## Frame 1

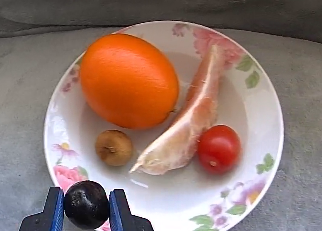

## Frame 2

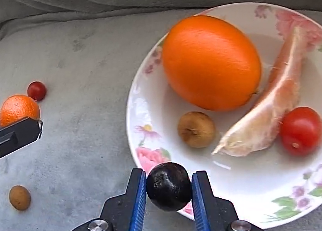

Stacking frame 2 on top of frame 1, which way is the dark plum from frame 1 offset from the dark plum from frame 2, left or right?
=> Left.
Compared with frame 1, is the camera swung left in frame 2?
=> Yes.
